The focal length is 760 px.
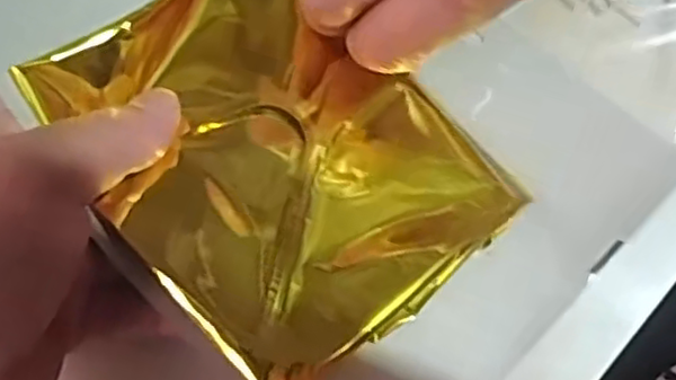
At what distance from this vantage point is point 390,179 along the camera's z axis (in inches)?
9.72

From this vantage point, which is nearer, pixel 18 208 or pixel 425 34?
pixel 18 208

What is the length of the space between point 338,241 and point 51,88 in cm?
9.7

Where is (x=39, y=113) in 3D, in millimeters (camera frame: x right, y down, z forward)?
(-85, -22, 211)

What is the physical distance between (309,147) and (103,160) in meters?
0.07

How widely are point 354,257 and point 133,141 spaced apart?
0.246ft

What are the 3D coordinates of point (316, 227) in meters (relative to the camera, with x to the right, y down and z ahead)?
(-0.007, 0.011, 0.234)

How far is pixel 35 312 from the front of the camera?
0.586 feet

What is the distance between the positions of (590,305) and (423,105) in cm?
8.6

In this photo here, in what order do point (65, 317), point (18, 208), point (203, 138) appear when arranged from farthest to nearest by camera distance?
1. point (203, 138)
2. point (65, 317)
3. point (18, 208)

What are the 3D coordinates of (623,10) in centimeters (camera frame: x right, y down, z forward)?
(10.6, -6.7, 28.9)

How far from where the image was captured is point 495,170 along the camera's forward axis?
26.4cm

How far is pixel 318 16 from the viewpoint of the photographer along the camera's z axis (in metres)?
0.22

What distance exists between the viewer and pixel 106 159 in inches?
7.85

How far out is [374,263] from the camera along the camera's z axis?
23.8cm

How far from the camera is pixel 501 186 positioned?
0.26 m

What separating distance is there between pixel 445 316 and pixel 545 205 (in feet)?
0.17

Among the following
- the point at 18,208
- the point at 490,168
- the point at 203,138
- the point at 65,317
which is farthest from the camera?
the point at 490,168

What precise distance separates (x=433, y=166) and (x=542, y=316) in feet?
0.20

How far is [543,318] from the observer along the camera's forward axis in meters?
0.25

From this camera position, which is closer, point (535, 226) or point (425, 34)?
point (425, 34)

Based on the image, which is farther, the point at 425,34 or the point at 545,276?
the point at 545,276

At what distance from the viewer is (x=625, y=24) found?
11.42 inches
